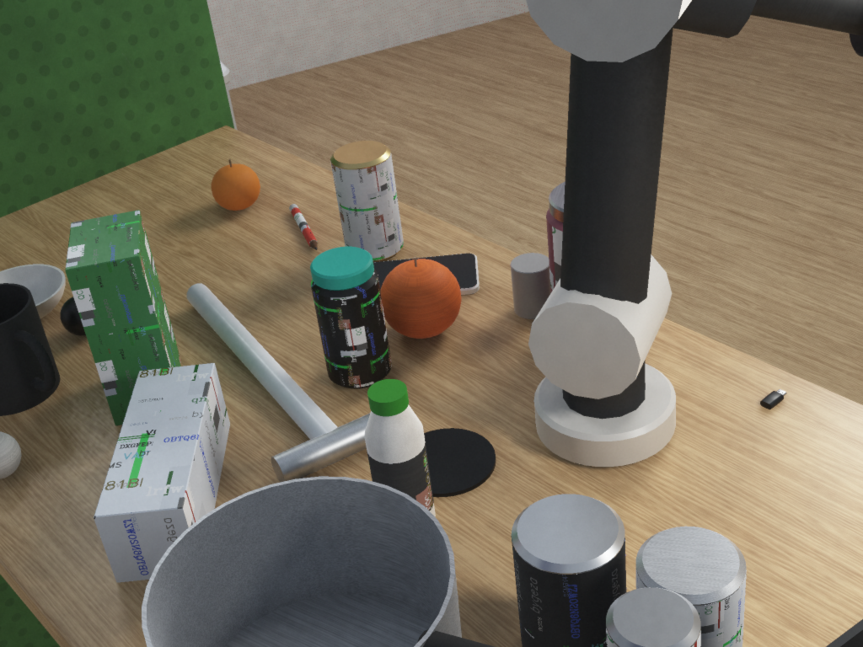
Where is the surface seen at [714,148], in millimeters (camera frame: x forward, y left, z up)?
(3161, -764, 472)

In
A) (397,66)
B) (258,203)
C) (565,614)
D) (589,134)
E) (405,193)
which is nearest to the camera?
(565,614)

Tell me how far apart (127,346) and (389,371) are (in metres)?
0.24

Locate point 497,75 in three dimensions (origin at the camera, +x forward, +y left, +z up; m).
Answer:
(3.776, -0.213, 0.801)

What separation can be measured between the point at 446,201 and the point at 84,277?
6.901ft

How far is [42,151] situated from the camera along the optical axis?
1.52 metres

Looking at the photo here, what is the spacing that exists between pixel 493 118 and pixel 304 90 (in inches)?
28.21

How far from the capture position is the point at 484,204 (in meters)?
3.04

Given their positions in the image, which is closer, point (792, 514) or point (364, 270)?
point (792, 514)

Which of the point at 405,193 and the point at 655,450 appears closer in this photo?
the point at 655,450

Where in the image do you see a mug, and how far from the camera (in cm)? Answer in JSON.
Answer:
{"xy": [24, 353], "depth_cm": 111.5}

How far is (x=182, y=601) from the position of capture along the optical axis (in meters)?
0.80

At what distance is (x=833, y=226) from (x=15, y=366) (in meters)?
2.13

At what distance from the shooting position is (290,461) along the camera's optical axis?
99.0 centimetres

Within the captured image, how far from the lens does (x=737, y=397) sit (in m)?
1.04

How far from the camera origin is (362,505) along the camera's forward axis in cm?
83.0

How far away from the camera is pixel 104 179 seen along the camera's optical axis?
1575 millimetres

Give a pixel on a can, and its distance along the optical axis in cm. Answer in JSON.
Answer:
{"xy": [567, 570], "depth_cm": 73.6}

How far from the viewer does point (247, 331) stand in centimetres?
117.6
